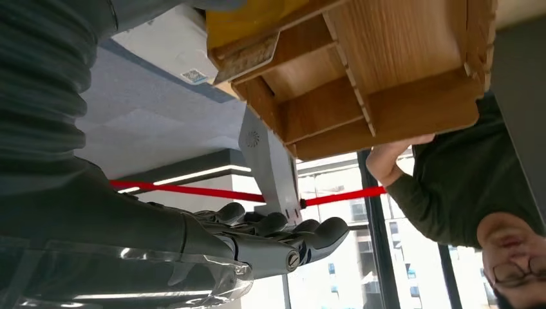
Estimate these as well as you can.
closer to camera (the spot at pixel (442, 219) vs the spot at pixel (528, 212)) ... spot at pixel (528, 212)
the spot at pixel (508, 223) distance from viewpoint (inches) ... 26.4
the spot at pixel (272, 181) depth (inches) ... 53.5
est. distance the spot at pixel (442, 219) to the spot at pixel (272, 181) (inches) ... 29.8
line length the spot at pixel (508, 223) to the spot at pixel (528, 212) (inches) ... 2.0
